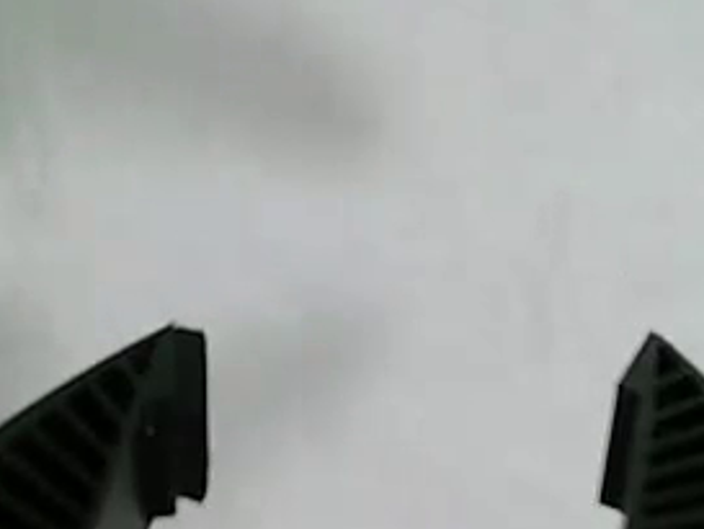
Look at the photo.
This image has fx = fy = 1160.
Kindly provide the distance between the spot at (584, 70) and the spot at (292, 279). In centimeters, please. 4.6cm
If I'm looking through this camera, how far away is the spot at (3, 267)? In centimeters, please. 15.2cm
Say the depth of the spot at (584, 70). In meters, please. 0.146m
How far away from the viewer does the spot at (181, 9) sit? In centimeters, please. 13.7cm
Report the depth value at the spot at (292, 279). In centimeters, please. 15.7cm
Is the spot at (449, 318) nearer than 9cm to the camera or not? no
